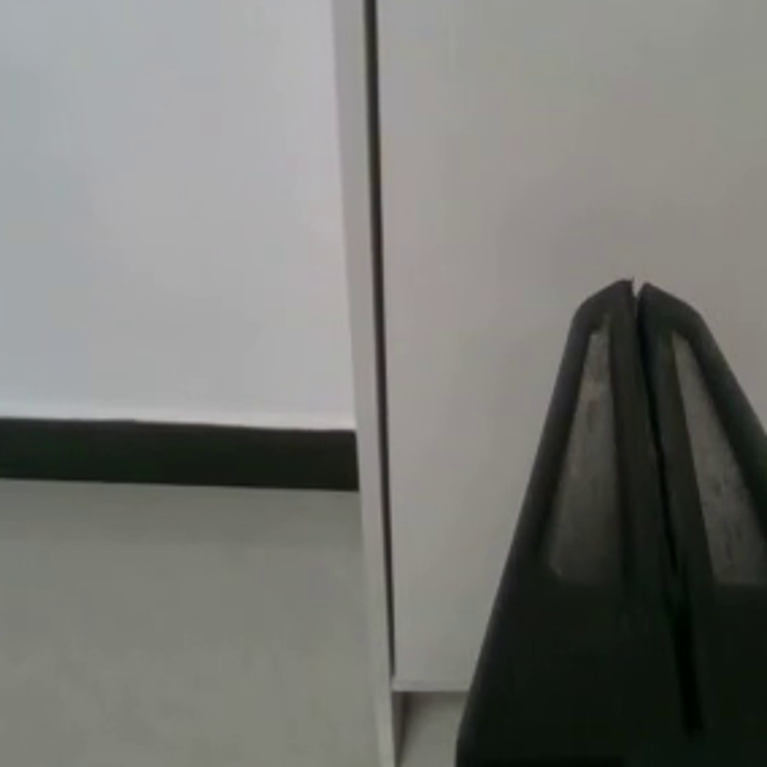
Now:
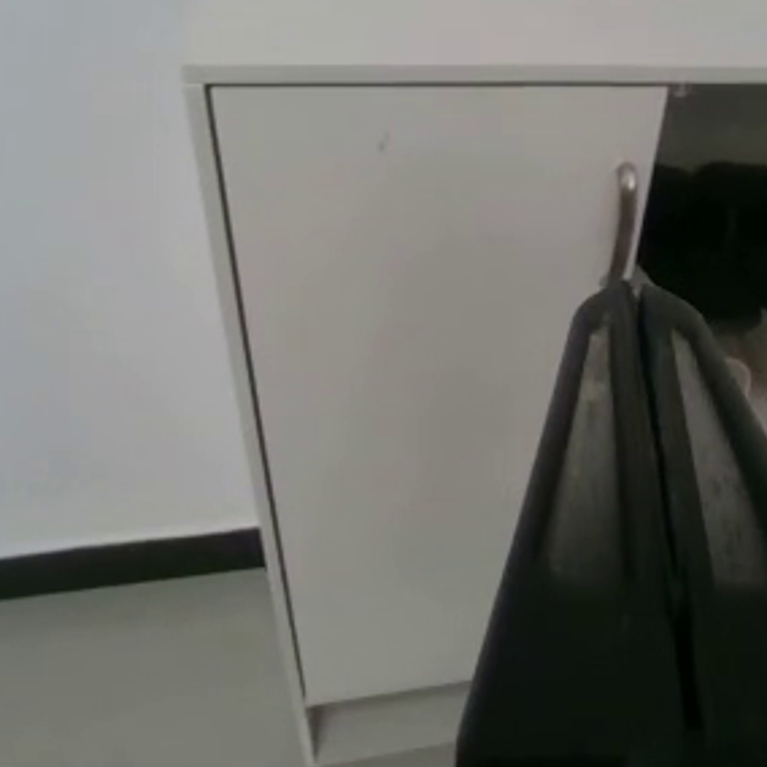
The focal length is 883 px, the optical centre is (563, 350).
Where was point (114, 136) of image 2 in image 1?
out of view
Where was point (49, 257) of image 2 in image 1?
out of view
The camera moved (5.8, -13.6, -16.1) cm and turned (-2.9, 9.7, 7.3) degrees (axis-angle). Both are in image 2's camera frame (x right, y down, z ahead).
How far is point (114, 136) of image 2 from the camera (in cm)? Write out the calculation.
Same point in image 1: out of view, so can't triangulate
Depth by eye ≈ 39.2 cm
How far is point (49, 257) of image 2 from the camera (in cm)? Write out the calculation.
Same point in image 1: out of view, so can't triangulate
Depth by eye ≈ 42.1 cm
